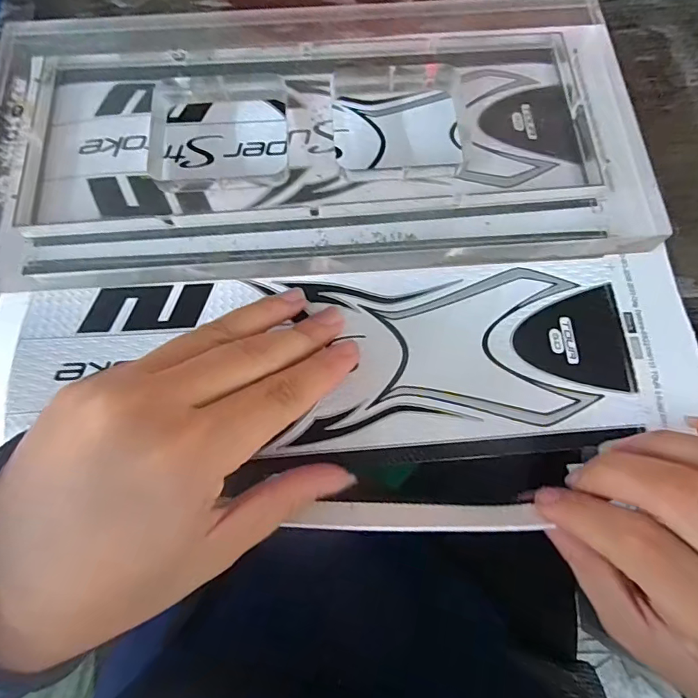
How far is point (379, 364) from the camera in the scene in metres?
0.214

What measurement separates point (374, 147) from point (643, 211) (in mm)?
135

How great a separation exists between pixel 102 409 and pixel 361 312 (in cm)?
11.6

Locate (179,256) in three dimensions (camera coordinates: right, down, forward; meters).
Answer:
(-0.076, -0.042, 0.213)

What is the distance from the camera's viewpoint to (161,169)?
0.783 ft

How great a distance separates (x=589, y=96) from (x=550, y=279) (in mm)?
106

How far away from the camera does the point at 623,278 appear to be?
222mm

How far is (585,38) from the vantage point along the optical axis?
9.54 inches

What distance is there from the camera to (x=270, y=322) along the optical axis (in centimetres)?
20.2

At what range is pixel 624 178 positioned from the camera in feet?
0.743

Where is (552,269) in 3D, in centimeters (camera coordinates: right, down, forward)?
(9.8, -3.8, 22.4)

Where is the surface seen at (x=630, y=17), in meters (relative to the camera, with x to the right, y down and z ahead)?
(0.168, -0.198, 0.267)

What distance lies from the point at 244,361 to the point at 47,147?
0.163 metres

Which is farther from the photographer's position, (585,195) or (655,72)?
(655,72)

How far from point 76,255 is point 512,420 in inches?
8.20

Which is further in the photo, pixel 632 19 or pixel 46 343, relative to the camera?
pixel 632 19

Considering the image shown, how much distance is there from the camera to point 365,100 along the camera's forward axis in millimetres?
250

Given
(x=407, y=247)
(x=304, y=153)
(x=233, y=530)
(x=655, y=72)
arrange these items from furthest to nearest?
(x=655, y=72)
(x=304, y=153)
(x=407, y=247)
(x=233, y=530)

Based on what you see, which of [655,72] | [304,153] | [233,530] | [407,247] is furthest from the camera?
[655,72]

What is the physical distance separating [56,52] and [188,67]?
6.9cm

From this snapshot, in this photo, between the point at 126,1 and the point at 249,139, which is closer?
the point at 249,139

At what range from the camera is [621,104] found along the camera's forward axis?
23.5 cm

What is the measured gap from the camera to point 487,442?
0.688ft
